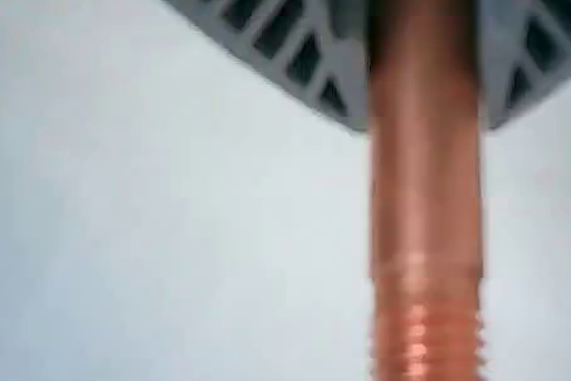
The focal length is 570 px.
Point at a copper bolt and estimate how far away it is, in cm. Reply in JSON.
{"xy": [426, 265], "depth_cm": 8.1}
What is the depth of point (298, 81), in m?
0.083
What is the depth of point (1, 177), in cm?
15.5
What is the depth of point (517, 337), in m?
0.189
